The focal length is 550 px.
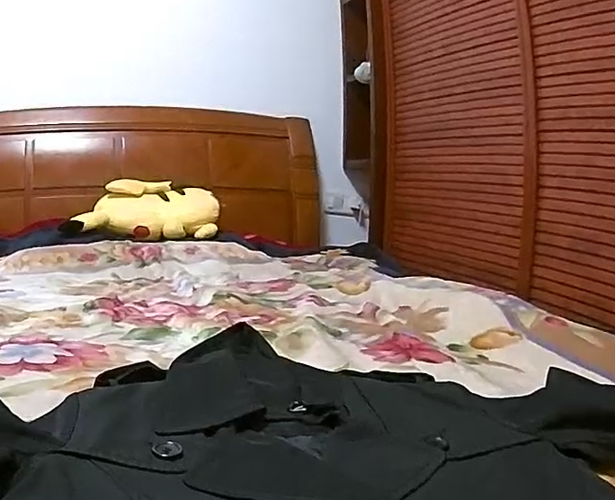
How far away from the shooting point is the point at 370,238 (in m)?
1.844

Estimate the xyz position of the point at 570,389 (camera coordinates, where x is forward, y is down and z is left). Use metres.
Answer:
(0.483, 0.112, -0.260)

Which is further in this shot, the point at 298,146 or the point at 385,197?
the point at 298,146

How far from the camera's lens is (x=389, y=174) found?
178.8 cm

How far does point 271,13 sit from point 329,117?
0.464m

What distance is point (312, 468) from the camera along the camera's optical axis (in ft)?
1.216

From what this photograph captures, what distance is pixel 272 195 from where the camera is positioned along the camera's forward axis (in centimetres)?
202.5

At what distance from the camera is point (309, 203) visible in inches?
82.17

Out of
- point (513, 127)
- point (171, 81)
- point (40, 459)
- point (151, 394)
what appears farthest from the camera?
point (171, 81)

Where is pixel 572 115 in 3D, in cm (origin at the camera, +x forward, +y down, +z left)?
(106.3, -30.9, -57.2)

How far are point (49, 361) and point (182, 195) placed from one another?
1.180 meters

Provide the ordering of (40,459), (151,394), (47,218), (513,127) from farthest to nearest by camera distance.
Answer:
(47,218)
(513,127)
(151,394)
(40,459)

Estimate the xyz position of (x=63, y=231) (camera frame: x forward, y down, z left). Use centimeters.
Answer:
(148.9, -7.2, 68.7)

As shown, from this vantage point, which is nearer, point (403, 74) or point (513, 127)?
point (513, 127)

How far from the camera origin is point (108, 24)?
6.004 feet

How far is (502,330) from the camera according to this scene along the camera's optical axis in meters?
0.834

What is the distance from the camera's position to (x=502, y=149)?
4.228 ft

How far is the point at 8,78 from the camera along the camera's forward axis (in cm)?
170.5

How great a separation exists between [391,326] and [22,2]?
171.4cm

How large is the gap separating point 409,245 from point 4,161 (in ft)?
4.325

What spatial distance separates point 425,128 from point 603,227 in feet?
2.314

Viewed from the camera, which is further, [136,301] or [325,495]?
[136,301]

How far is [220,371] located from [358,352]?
0.843 ft
